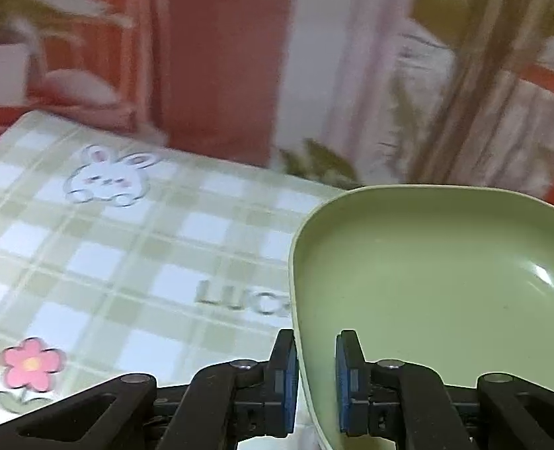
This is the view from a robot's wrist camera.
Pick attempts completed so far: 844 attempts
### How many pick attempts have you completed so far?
844 attempts

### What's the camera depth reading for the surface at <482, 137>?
0.431 m

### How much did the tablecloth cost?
I can't tell from the photo.

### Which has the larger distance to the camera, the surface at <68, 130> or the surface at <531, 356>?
The surface at <68, 130>

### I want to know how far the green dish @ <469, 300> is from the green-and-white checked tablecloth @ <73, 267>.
0.268 m

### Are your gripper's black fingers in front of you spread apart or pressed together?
They are spread apart, with a gap between them.

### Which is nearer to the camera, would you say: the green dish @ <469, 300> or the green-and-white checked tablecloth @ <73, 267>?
The green dish

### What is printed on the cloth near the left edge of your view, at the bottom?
A pink flower with a yellow center is printed there.

